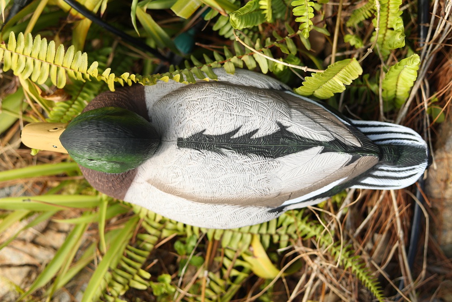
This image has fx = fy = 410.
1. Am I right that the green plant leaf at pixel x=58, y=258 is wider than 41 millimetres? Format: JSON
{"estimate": false}
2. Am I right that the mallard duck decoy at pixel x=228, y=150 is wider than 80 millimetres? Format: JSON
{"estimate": true}
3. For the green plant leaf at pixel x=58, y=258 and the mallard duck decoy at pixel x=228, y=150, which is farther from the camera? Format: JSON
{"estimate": "green plant leaf"}
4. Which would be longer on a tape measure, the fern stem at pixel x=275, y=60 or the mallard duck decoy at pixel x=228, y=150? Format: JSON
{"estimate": "mallard duck decoy"}
